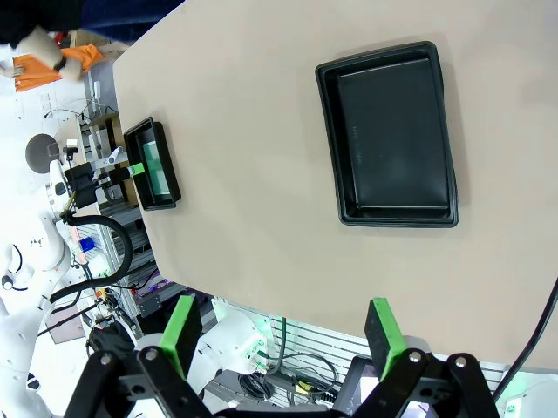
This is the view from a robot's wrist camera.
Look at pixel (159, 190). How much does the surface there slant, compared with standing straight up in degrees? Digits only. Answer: 87
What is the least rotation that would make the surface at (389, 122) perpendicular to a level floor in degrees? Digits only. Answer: 89
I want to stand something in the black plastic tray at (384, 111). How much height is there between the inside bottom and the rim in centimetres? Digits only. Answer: 3.0
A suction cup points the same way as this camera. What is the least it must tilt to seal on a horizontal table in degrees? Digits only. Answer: 42
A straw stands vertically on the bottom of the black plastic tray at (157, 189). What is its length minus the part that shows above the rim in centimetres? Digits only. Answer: 2.7
